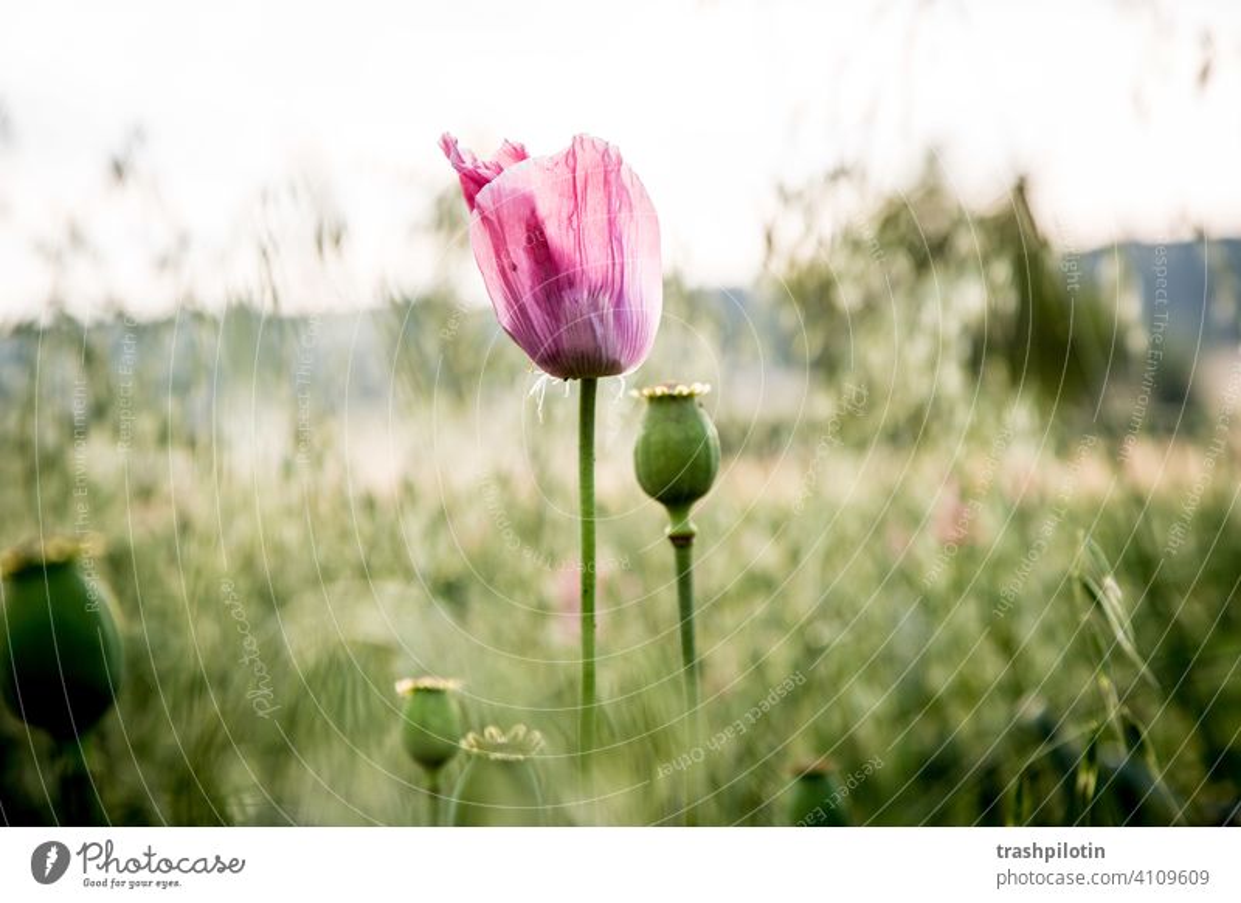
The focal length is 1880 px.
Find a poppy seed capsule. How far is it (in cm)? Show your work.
Location: (677, 449)
Endpoints: (674, 384), (675, 534)
Apparent size = sqrt((675 - 674)^2 + (534 - 384)^2) = 150 px
Real size: about 4.8 cm
Depth = focal length * real size / apparent size = 1880 * 4.8 / 150 = 60.2 cm
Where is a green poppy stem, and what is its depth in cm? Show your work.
Location: (587, 567)
Endpoints: (587, 377), (587, 765)
Apparent size = 765 - 377 = 388 px
Real size: about 12.4 cm
Depth = focal length * real size / apparent size = 1880 * 12.4 / 388 = 60.1 cm
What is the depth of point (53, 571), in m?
0.600
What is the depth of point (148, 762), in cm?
74.1
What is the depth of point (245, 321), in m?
0.776
